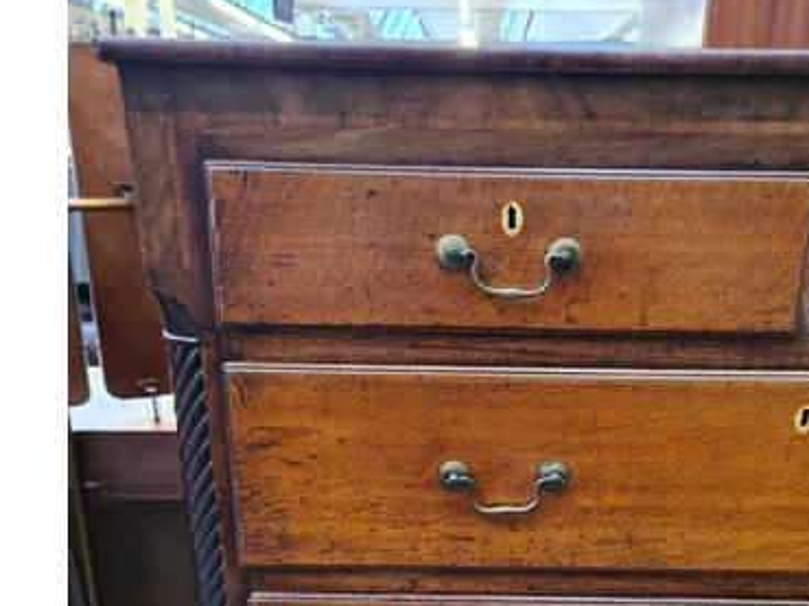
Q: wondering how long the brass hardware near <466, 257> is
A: around 12.1 centimeters
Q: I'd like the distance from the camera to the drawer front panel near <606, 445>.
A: around 77.3 centimeters
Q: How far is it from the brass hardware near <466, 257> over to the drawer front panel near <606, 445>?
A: around 21.0 centimeters
